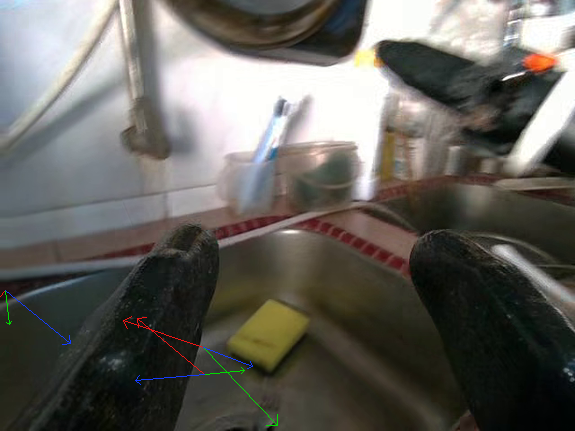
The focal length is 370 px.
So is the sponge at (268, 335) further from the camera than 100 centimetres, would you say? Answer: No
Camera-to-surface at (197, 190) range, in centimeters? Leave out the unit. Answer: 49.8
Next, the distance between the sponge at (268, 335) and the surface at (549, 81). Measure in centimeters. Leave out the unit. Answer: 40.0
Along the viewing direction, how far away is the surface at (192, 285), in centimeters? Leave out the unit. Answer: 8.0
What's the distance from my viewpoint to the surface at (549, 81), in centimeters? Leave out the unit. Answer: 19.3
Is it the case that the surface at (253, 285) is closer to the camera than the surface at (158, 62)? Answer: No
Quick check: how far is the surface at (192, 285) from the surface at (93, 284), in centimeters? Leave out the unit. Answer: 33.9
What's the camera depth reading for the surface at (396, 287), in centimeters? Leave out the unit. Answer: 40.6
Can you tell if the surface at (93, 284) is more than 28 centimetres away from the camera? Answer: Yes
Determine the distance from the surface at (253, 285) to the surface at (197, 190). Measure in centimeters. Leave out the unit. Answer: 15.1
